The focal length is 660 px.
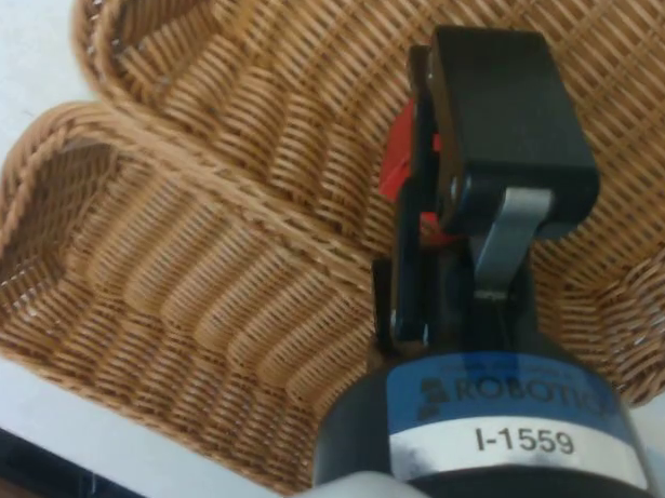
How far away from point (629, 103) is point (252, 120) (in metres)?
0.158

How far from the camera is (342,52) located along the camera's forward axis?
281 millimetres

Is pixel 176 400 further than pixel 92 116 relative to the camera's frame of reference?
Yes

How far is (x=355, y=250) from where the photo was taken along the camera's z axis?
285 millimetres

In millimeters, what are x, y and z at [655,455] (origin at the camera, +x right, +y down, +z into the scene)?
(216, 138, 440)

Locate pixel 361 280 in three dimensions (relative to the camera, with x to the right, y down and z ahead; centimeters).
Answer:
(1.3, 1.4, 29.5)

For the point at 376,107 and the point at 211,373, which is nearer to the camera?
the point at 376,107

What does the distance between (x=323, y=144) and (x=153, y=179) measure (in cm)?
10.7

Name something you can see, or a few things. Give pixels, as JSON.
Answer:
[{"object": "cube", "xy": [397, 165]}]

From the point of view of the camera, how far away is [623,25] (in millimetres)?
257

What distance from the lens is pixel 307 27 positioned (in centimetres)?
27.7

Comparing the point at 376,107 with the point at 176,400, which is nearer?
the point at 376,107

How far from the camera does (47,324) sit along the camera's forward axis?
0.392 meters

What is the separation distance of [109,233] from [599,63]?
10.55 inches

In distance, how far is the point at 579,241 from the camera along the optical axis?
1.063 ft

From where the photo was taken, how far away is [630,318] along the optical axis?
329 millimetres

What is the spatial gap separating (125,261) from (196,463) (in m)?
0.236

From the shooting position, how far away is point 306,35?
27.9cm
